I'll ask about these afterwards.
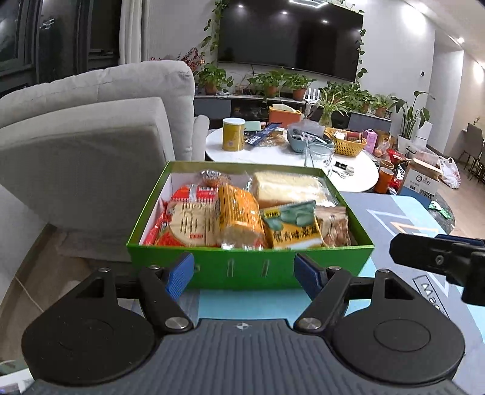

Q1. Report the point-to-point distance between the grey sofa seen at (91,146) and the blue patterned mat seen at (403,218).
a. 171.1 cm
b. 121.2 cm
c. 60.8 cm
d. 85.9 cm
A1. c

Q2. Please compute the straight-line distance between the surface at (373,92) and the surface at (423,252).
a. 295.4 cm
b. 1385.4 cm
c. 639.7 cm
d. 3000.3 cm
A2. a

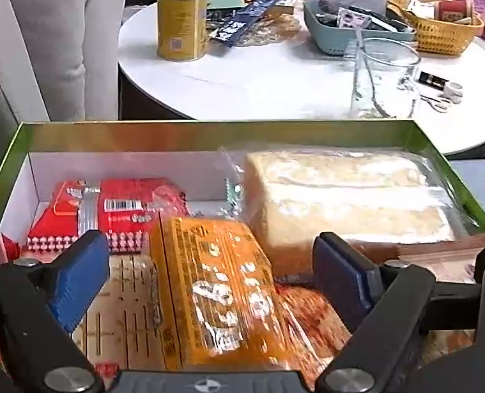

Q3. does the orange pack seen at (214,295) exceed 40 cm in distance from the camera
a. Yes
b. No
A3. b

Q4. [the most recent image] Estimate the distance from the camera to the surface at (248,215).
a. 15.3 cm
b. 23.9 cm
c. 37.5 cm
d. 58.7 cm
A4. b

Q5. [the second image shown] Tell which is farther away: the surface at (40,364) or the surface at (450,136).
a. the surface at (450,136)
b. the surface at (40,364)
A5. a

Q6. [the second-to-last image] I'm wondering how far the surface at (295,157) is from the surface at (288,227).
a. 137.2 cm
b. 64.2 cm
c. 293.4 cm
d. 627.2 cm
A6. b

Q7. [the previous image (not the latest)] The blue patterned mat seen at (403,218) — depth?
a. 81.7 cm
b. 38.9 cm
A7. b

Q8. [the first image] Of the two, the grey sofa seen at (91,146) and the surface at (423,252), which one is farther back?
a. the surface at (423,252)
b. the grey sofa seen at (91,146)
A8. b

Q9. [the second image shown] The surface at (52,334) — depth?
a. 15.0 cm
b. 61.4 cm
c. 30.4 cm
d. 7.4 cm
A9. d

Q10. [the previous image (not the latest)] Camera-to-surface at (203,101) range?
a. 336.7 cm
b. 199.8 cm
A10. b

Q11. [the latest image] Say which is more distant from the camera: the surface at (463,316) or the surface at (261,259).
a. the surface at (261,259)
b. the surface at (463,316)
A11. a

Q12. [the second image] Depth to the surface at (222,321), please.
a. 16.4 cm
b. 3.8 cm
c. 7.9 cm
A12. a

